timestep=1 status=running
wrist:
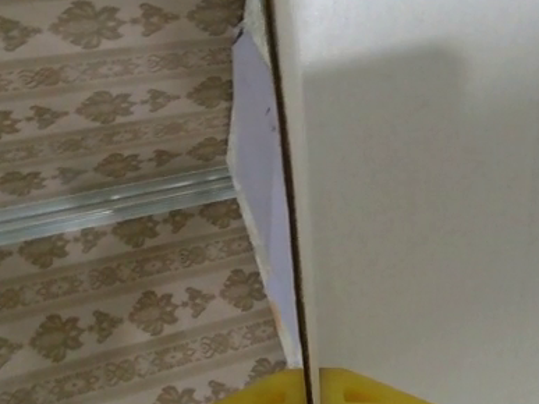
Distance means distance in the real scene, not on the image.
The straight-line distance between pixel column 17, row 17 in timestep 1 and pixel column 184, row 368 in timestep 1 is 19.8 inches.
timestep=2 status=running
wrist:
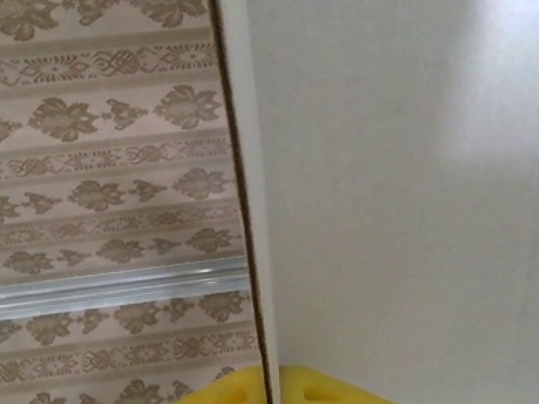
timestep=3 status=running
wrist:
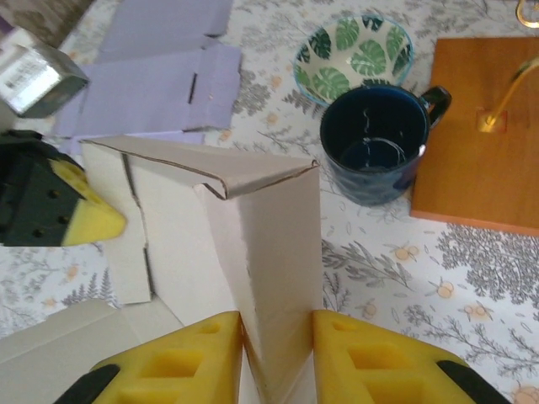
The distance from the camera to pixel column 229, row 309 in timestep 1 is 32.8 inches.
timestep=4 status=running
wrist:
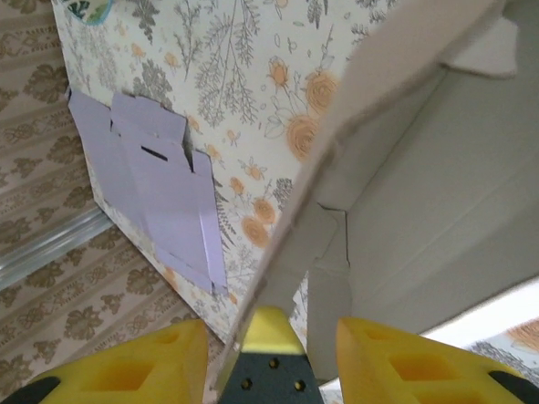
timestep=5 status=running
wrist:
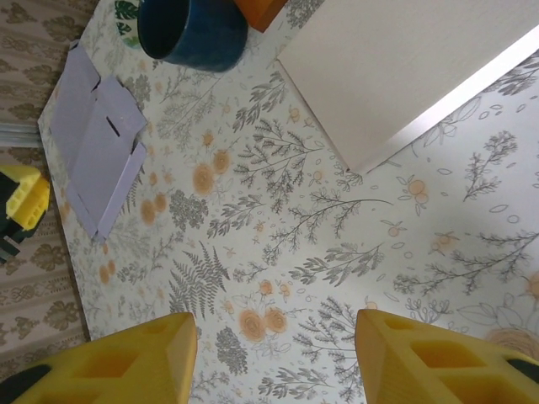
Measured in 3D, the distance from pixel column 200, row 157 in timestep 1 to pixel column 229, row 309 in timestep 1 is 9.4 inches.
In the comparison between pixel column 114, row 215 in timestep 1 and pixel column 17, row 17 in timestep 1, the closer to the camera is pixel column 17, row 17 in timestep 1.
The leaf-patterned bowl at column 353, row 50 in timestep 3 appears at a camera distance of 15.2 inches.
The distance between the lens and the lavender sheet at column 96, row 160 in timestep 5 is 23.3 inches.
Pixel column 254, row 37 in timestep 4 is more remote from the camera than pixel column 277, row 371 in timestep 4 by 3.0 inches.
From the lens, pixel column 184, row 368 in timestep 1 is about 31.1 inches away.
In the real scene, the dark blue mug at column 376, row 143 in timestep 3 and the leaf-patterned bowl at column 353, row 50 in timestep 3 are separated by 4.8 inches, point to point.
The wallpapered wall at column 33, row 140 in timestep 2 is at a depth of 23.5 inches.
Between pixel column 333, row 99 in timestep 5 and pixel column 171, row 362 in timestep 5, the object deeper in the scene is pixel column 333, row 99 in timestep 5.
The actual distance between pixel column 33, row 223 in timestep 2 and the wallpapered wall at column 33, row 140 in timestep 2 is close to 6.5 inches.
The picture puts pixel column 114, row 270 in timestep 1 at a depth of 33.0 inches.
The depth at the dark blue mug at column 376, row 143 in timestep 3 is 13.7 inches.
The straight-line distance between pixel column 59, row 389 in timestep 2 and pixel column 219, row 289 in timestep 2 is 10.9 inches.
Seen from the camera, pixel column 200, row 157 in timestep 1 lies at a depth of 33.7 inches.
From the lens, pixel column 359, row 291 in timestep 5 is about 12.1 inches away.
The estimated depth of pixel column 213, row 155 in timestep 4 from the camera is 14.5 inches.
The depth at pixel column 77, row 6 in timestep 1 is 21.0 inches.
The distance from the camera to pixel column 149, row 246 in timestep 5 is 20.8 inches.
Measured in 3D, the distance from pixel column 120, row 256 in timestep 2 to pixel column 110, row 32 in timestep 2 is 16.3 inches.
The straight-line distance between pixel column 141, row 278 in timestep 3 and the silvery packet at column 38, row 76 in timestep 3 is 5.8 inches.
